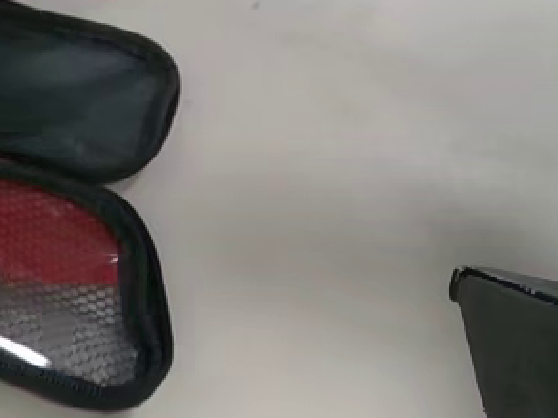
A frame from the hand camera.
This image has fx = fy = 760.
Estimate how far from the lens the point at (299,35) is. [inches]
15.5 in
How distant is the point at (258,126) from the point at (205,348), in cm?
12.2 cm
